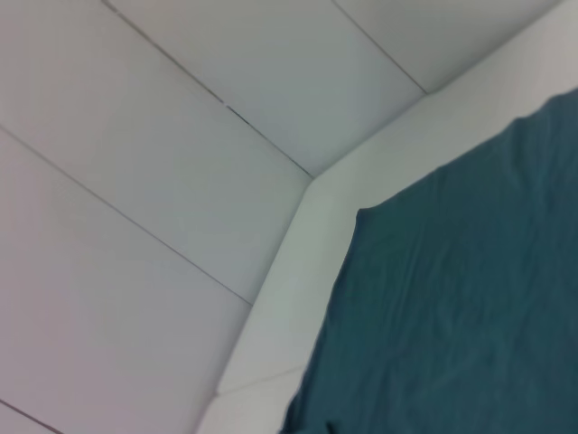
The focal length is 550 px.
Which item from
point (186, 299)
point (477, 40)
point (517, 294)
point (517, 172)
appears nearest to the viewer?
point (517, 294)

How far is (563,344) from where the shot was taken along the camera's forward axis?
44.7cm

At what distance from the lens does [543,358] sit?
454 millimetres

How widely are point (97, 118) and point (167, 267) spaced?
343mm

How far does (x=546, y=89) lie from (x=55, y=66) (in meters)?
0.927

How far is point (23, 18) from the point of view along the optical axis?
1.127m

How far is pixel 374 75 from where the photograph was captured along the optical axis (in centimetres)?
110.2

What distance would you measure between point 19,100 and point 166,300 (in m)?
0.479

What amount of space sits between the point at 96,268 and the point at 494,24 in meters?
0.830

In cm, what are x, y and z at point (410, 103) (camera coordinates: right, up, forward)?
(23.6, 23.6, 111.8)

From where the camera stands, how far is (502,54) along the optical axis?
921 mm

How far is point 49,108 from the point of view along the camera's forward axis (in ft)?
3.592

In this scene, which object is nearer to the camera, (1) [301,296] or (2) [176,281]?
(1) [301,296]

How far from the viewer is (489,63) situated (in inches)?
36.98

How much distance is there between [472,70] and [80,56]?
79.7 centimetres

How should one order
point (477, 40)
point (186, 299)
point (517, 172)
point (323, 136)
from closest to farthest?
1. point (517, 172)
2. point (477, 40)
3. point (186, 299)
4. point (323, 136)

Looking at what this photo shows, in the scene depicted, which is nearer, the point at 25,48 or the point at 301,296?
the point at 301,296

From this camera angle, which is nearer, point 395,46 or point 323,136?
point 395,46

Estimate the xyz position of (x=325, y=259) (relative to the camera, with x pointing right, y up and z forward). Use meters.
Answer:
(0.056, -0.074, 0.991)

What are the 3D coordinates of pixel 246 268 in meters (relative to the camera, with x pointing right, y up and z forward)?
(-0.107, -0.108, 1.204)

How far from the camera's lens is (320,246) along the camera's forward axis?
1057 millimetres

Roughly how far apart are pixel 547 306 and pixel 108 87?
1000mm

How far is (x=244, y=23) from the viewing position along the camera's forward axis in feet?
3.725
